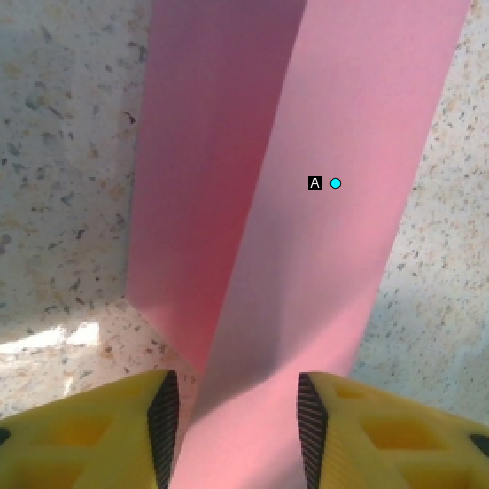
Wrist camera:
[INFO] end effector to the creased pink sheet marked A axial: 27 mm.
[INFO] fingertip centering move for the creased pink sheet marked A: Right: 23 mm and up: 42 mm.
